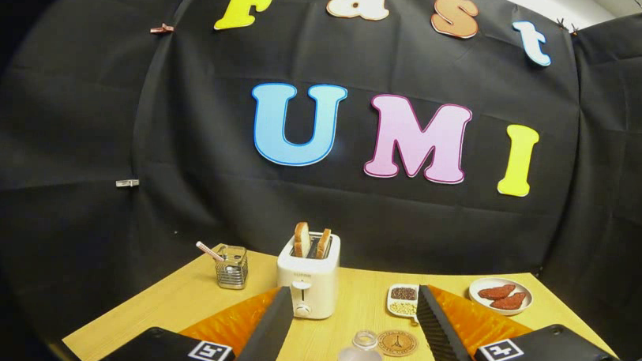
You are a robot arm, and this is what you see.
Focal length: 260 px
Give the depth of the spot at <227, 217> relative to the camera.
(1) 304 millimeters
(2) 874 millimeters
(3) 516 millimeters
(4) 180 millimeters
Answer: (2)
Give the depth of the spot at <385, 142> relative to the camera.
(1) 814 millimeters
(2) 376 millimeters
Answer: (1)
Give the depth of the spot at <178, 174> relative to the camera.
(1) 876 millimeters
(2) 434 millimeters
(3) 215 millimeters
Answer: (1)
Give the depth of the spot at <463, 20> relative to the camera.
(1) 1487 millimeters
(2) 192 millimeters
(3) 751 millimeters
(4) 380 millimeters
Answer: (3)
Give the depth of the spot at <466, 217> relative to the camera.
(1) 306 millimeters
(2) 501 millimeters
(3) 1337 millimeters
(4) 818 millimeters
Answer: (4)
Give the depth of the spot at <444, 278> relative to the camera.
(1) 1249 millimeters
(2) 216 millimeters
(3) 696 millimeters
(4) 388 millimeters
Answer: (3)
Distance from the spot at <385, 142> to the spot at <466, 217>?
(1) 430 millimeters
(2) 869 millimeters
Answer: (1)
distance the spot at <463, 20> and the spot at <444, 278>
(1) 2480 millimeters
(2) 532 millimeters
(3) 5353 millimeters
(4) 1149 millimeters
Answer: (4)
